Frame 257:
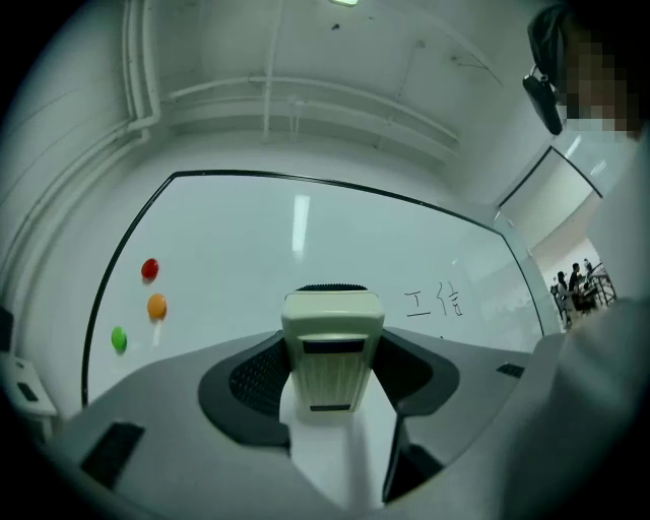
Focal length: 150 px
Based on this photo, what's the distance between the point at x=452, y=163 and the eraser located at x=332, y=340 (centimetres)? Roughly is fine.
around 264 cm
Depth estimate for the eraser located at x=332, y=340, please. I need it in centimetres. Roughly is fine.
around 7 cm
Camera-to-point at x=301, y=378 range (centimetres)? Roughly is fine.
around 8 cm
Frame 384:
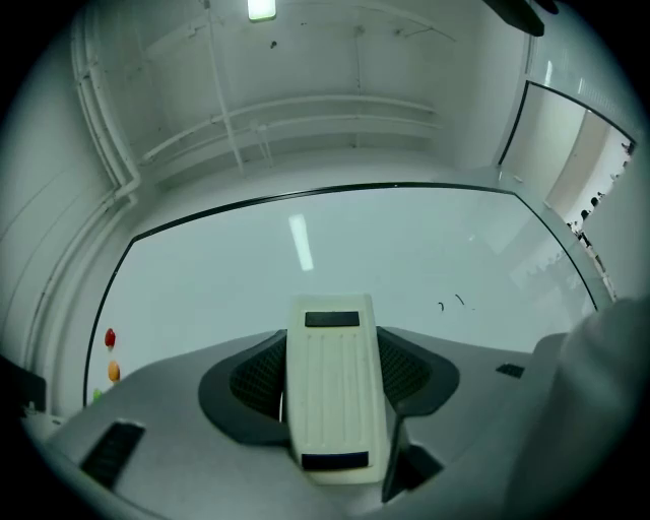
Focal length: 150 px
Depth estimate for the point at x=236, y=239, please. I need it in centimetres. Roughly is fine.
around 20 cm
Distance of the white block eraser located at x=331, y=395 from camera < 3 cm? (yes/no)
no
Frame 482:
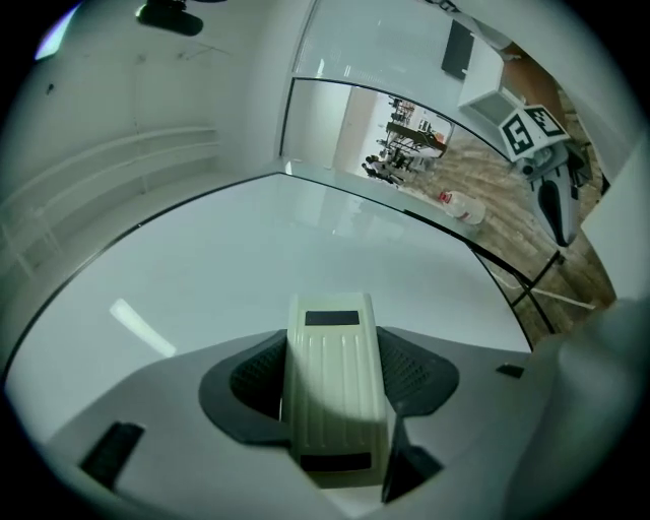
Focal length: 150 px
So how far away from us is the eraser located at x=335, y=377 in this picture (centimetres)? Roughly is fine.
around 7 cm
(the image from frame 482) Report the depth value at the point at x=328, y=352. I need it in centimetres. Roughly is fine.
around 7 cm
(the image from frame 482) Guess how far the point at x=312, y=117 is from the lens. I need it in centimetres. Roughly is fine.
around 247 cm
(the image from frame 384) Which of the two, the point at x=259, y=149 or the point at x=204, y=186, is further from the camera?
the point at x=259, y=149
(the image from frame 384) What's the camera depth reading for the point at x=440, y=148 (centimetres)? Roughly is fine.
around 144 cm
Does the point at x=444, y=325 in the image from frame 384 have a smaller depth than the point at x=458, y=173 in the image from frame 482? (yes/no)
yes
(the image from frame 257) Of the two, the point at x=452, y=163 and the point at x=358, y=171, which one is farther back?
the point at x=452, y=163
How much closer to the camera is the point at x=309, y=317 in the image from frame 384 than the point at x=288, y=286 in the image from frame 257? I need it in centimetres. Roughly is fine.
9 cm
